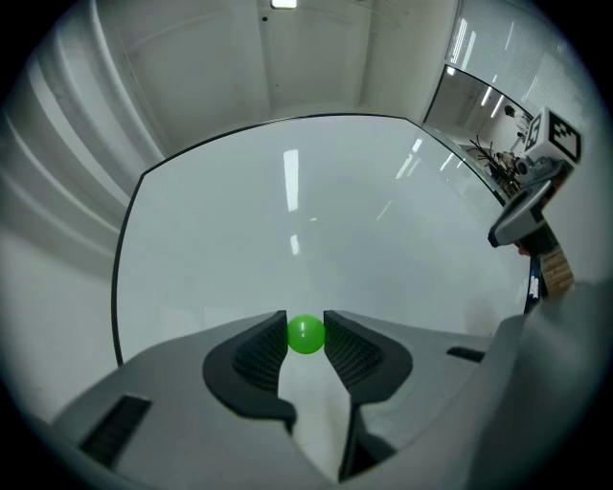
Q1. What's the depth to the surface at (364, 205)?
A1. I'd say 0.232 meters.

Q2. Checking: how far is the surface at (329, 276) from my camera right now?
A2. 0.178 meters or so.

Q3. Depth reading at the surface at (386, 144)?
A3. 0.346 meters.

Q4. Tell me the distance from the viewpoint to the surface at (289, 271).
A4. The surface at (289, 271) sits about 0.180 meters away.

Q5. What's the camera depth reading for the surface at (376, 359)?
A5. Roughly 0.055 meters.

Q6. is the surface at (374, 119) further away than 0.2 meters from cam
True or false?
A6. True.

